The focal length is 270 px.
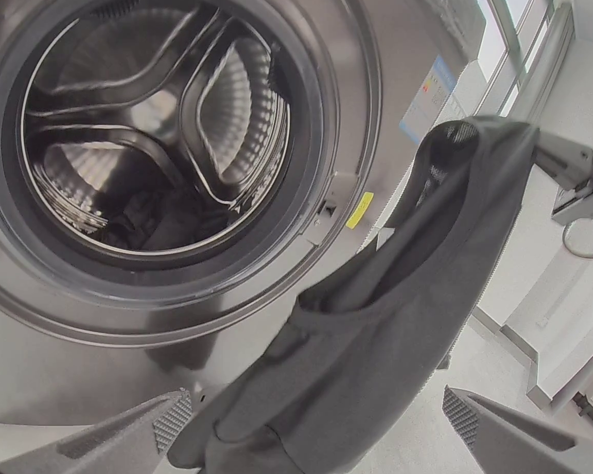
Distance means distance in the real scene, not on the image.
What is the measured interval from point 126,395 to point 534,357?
9.358 ft

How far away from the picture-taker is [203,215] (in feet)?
1.46

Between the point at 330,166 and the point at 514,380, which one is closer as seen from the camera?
the point at 330,166

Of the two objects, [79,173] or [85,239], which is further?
[79,173]

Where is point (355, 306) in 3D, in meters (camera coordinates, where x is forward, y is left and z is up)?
(0.176, -0.041, -0.048)

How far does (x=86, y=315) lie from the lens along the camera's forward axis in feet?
0.79

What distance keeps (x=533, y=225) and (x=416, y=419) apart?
1.94 metres

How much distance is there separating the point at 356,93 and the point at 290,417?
1.095ft

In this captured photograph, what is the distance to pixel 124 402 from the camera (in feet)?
1.08

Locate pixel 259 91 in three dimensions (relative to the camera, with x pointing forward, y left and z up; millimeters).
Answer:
(503, 76, 292)

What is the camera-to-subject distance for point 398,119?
1.005 ft

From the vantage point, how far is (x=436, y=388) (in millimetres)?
866

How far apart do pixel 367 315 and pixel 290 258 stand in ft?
0.62

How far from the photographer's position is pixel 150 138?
1.431 ft

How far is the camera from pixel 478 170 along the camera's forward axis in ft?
0.50

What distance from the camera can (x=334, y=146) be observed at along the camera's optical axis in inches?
11.68

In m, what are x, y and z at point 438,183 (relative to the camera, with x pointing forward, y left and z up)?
(0.174, -0.100, 0.039)

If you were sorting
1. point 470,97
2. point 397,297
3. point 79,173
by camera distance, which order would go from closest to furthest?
1. point 397,297
2. point 79,173
3. point 470,97

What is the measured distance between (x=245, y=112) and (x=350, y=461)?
578 mm

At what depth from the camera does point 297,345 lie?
18.3 centimetres

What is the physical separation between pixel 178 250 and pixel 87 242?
0.12 m

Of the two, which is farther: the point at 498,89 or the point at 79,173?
the point at 498,89

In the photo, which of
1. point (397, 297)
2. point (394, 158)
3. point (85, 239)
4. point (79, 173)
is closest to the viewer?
point (397, 297)
